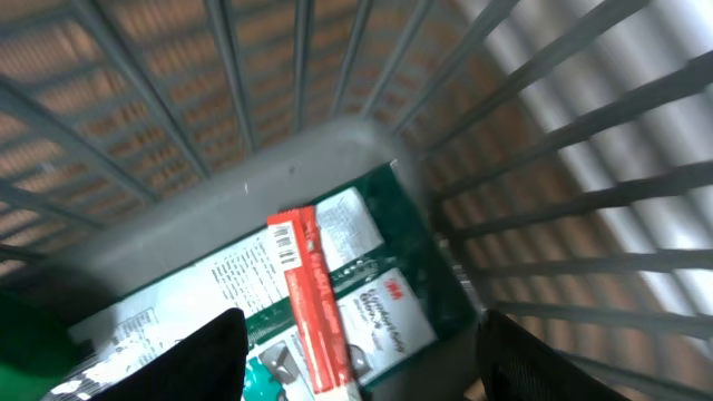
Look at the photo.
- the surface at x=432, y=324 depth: 10.6 in
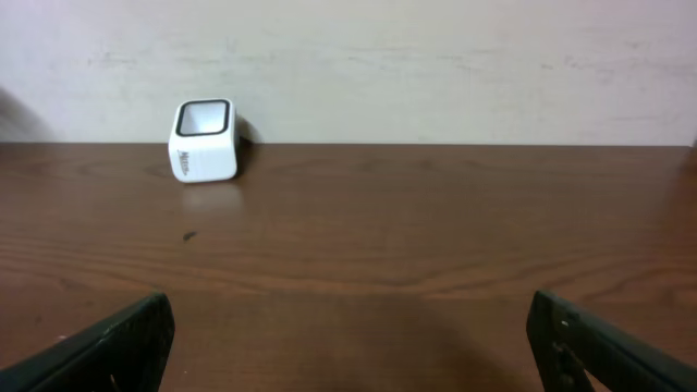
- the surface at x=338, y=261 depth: 14.1 in
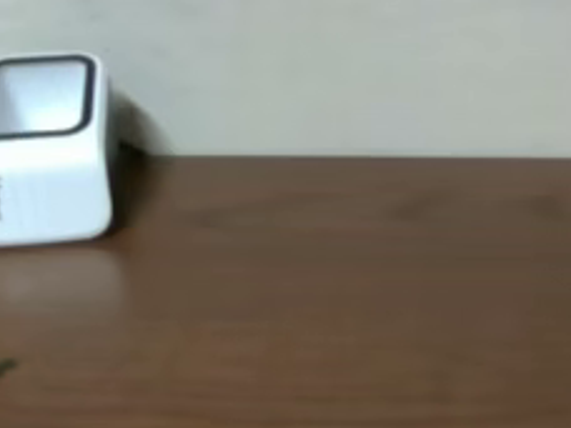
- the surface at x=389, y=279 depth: 18.1 in
